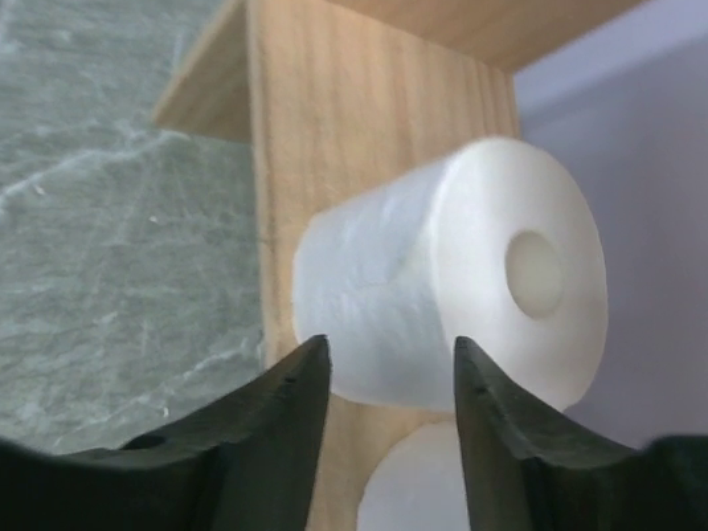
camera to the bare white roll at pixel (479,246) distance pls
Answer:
7.5 in
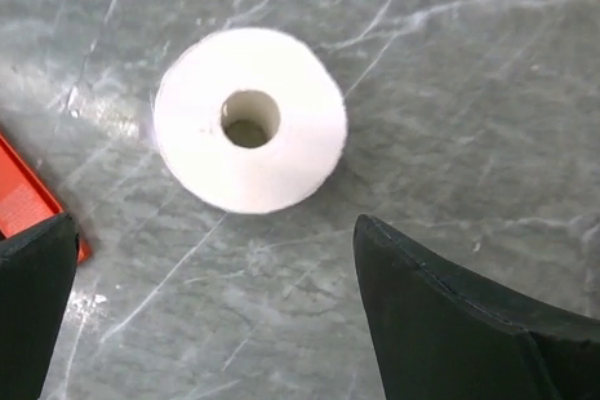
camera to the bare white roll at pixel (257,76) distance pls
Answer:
11.6 in
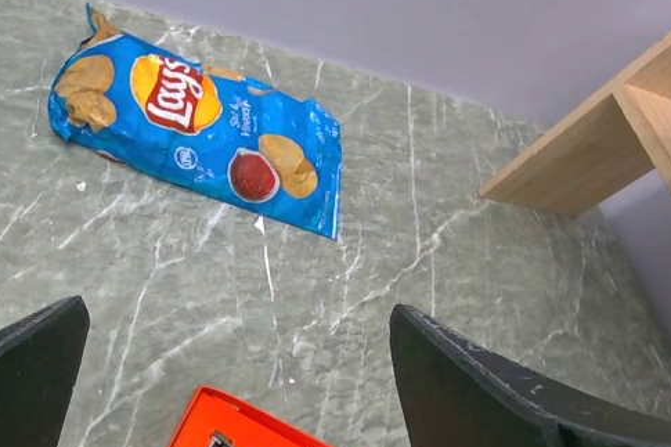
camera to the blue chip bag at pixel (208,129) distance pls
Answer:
21.2 in
